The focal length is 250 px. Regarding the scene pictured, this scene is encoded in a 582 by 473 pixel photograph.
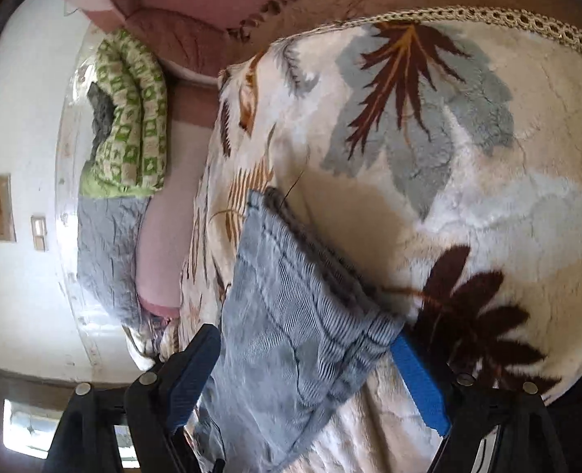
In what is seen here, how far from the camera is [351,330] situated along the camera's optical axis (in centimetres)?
10.1

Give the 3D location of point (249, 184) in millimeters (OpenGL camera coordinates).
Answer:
(-41, 51, -243)

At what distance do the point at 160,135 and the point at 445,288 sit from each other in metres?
0.611

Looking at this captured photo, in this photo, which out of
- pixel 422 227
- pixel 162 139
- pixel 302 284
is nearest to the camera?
pixel 422 227

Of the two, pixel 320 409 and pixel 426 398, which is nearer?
pixel 426 398

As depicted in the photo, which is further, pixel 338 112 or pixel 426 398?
pixel 338 112

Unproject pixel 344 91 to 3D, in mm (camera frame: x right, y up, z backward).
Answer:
(30, 85, -129)

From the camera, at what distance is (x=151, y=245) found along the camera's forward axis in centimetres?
67.7

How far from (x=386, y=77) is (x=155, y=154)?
566mm

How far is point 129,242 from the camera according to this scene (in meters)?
0.657

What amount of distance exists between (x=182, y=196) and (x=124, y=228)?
218 mm

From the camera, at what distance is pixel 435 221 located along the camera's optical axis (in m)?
0.086

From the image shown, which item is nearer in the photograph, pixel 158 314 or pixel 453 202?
pixel 453 202

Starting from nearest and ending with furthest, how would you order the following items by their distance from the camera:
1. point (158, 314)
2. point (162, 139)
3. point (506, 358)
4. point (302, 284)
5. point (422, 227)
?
point (506, 358) < point (422, 227) < point (302, 284) < point (162, 139) < point (158, 314)

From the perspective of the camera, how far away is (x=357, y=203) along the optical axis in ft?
0.399

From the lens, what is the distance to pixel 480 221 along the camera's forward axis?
0.228ft

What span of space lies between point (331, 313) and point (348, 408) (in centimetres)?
6.1

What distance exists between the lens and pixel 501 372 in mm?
56

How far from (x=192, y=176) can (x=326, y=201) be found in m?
0.556

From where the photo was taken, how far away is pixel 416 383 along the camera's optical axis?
0.235ft

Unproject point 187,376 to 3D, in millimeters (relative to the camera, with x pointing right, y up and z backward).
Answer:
(-38, -49, -75)

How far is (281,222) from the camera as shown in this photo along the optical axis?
0.156 meters

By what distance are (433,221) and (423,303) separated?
33 mm
